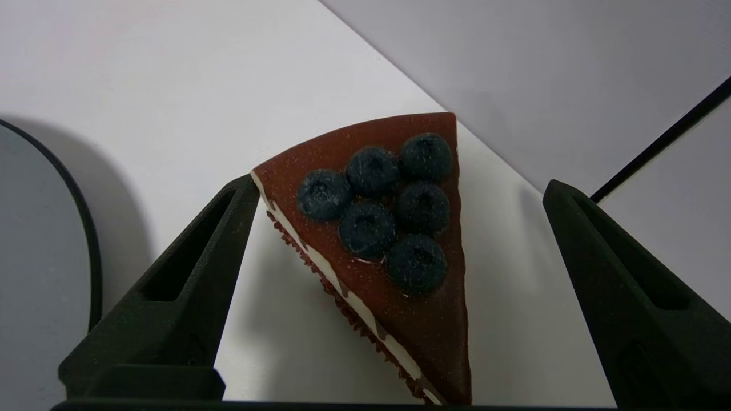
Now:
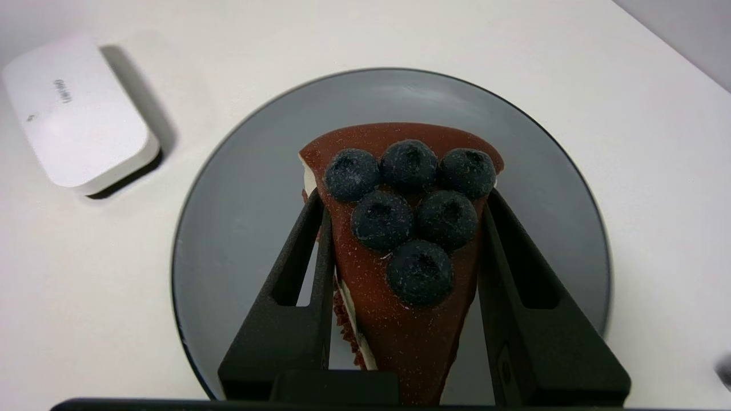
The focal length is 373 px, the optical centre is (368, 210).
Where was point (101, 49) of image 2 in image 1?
out of view
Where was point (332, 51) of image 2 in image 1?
out of view
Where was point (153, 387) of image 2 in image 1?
out of view
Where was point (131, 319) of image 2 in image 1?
out of view
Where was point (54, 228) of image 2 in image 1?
out of view
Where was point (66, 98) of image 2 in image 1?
out of view
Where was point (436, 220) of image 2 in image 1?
on the gripper
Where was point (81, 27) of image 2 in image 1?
out of view
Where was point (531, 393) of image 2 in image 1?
on the gripper
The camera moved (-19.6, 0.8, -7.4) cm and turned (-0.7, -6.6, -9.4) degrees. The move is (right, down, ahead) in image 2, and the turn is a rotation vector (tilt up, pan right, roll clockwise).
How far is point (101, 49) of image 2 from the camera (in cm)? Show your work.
Same point in image 1: out of view, so can't triangulate
Depth by eye ≈ 29.5 cm
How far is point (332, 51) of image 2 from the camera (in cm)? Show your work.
Same point in image 1: out of view, so can't triangulate
Depth by eye ≈ 30.3 cm
